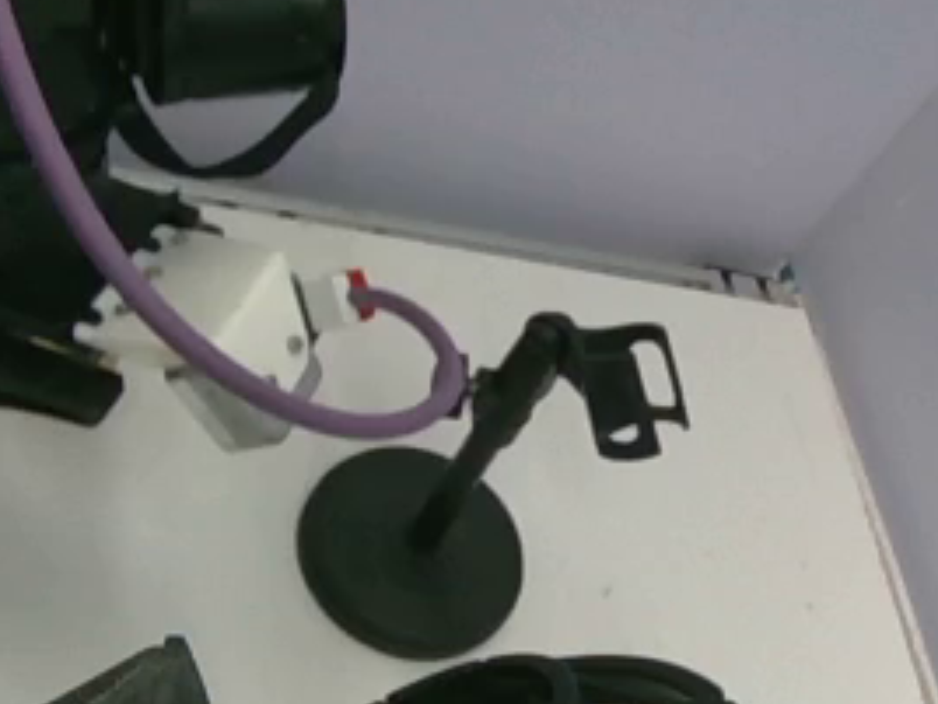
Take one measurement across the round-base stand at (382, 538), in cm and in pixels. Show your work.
Real size ~ 11.3 cm
Endpoints: (310, 494), (507, 615)
Apparent size = sqrt((507 - 310)**2 + (615 - 494)**2) = 231 px
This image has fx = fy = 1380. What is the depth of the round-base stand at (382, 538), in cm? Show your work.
Depth = focal length * real size / apparent size = 1380 * 11.3 / 231 = 67.5 cm
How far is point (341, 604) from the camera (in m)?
0.65
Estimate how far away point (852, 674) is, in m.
0.80
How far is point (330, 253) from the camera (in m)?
0.77
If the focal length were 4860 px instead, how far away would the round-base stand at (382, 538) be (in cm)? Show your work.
Depth = focal length * real size / apparent size = 4860 * 11.3 / 231 = 237.7 cm
